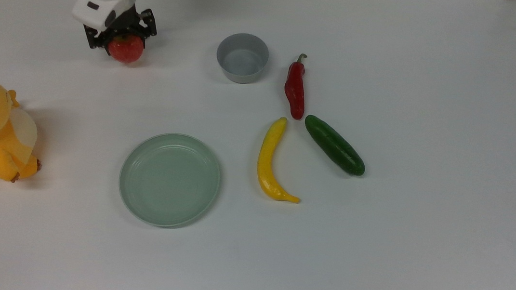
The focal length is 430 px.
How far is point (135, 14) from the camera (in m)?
0.86
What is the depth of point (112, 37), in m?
0.91
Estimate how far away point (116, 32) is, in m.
0.89
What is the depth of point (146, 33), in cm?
94.8
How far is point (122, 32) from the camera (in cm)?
90.9
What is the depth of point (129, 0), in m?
0.80
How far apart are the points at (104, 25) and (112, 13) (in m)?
0.03
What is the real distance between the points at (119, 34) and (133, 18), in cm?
7.1
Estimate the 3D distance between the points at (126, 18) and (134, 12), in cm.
2.2
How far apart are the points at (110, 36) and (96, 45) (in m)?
0.04
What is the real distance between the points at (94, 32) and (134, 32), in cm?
8.0
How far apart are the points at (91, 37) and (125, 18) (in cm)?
10.0
